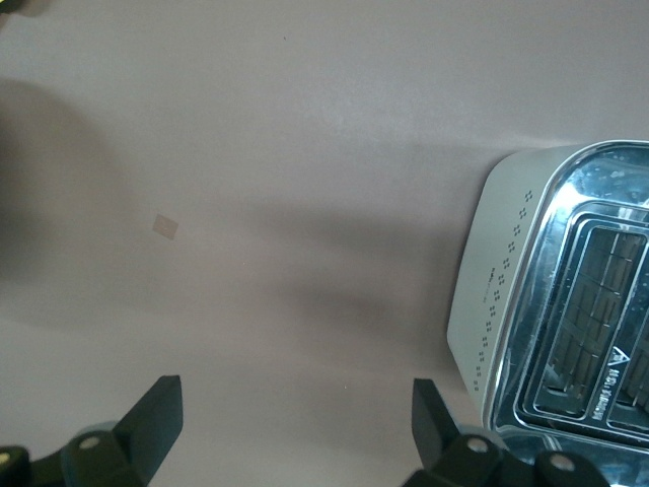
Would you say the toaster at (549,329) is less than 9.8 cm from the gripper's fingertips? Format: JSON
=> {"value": false}
